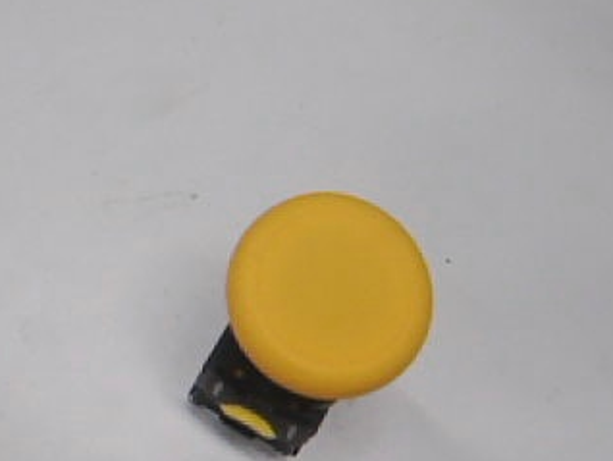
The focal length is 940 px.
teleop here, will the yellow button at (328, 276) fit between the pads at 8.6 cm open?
yes
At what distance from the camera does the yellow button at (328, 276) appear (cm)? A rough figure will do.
17 cm
